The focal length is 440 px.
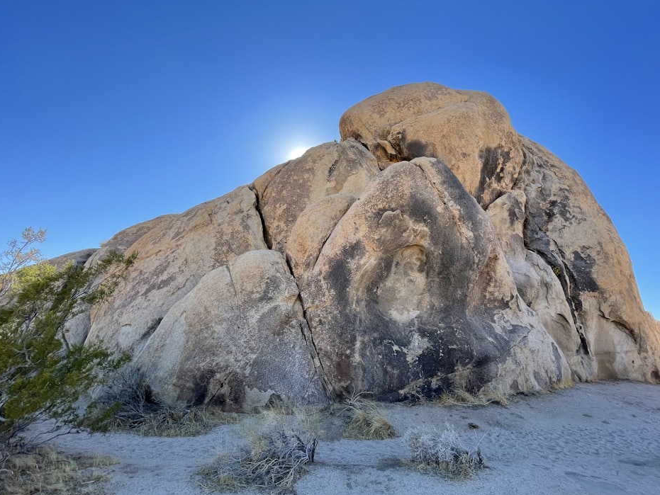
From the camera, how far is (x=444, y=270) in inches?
311

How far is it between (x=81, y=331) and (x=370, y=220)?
8094 mm

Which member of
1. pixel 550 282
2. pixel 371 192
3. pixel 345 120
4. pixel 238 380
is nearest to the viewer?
pixel 238 380

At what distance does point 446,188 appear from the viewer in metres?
8.22

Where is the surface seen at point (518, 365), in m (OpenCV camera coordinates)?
(3.39, 2.11, 7.84)

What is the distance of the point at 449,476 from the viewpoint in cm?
413

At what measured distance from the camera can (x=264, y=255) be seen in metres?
8.15

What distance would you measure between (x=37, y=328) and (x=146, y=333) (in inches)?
207

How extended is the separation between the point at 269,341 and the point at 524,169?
9.87 metres

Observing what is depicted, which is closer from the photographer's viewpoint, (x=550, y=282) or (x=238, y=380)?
(x=238, y=380)

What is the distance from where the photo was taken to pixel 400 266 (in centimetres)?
808

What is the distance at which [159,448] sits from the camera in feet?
16.8

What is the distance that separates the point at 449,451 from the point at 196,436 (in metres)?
3.20

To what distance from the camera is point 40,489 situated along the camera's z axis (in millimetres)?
3567

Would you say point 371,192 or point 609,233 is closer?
point 371,192

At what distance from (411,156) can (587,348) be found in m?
6.66

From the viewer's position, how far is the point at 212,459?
443 centimetres

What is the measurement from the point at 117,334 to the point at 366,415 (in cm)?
620

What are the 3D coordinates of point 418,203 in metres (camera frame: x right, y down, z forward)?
(1.60, -0.80, 7.88)

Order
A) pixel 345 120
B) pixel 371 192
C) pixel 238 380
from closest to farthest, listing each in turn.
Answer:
pixel 238 380
pixel 371 192
pixel 345 120

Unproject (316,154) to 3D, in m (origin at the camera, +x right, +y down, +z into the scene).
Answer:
(-0.37, -2.58, 11.98)

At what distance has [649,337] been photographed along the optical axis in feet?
37.0

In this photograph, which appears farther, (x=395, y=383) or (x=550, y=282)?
(x=550, y=282)
